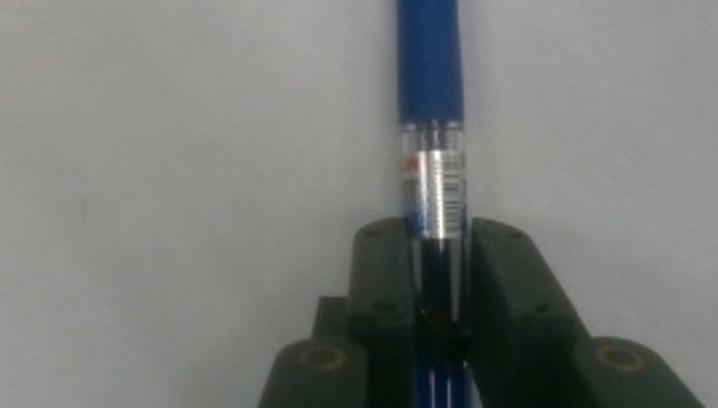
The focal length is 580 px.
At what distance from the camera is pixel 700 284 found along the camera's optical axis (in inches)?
4.38

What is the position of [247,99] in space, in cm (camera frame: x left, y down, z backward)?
(2.2, -2.1, -11.7)

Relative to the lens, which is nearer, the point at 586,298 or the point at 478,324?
the point at 478,324

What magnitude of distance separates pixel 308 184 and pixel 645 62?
0.229 ft

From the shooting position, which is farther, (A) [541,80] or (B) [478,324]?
(A) [541,80]

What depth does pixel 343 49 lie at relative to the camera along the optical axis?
11.5cm

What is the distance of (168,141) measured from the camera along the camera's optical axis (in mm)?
119

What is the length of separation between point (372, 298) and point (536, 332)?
2.1cm

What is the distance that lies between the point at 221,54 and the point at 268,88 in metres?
0.01

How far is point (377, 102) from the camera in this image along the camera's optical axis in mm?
115

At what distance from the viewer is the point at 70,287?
12.2 cm

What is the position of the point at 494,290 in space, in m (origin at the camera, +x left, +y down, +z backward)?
(-0.018, 0.012, -0.077)

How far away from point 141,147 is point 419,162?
6.2 cm

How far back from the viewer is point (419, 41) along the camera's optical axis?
0.09m

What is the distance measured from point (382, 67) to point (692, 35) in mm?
60

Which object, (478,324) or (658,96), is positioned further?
(658,96)

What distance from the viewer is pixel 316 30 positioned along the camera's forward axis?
11.5cm

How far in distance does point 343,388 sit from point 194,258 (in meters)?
0.07

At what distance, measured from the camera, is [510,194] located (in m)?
0.11

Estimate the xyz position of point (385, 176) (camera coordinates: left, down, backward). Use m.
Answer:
(-0.005, -0.005, -0.115)

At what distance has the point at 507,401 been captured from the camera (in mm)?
70
